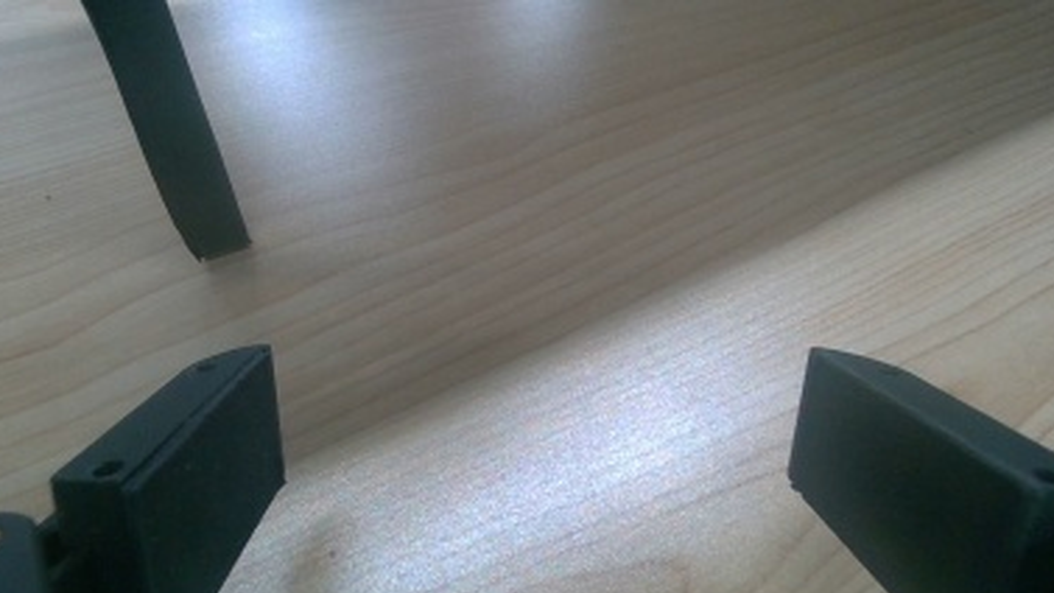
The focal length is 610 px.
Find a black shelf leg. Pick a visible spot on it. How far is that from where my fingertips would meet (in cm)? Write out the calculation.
Where the fingertips would meet: at (534, 375), depth ~ 11.4 cm
Black shelf leg: at (177, 138), depth ~ 12.8 cm
Ahead = object depth - fingertip depth = 12.8 - 11.4 = 1.4 cm
Right of the fingertips ~ -7.4 cm
Down from the fingertips ~ -4.9 cm
Total distance = sqrt(ahead**2 + right**2 + down**2) = sqrt(1.4**2 + (-7.4)**2 + (-4.9)**2) = 9.0 cm
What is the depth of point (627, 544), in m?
0.116
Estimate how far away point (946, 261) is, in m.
0.165
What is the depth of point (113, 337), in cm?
14.3
